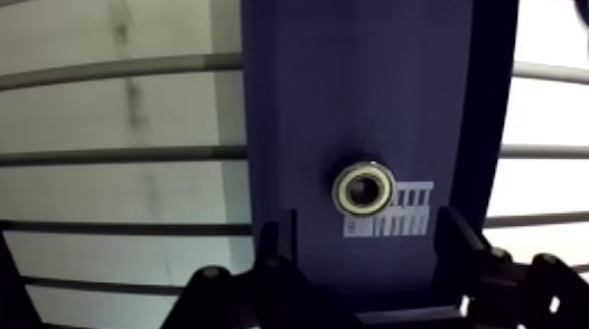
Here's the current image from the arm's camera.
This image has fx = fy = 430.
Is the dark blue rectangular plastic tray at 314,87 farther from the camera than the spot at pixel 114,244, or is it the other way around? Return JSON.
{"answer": "spot at pixel 114,244"}
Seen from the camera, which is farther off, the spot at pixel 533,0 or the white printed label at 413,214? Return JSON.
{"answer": "white printed label at 413,214"}
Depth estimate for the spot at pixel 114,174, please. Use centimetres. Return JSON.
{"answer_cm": 23.6}
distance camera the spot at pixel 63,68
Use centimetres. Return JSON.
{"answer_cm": 21.3}
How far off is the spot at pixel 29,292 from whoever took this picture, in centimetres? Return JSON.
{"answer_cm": 27.6}
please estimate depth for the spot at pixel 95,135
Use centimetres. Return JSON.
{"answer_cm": 22.5}
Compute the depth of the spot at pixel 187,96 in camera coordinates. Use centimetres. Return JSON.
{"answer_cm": 21.8}
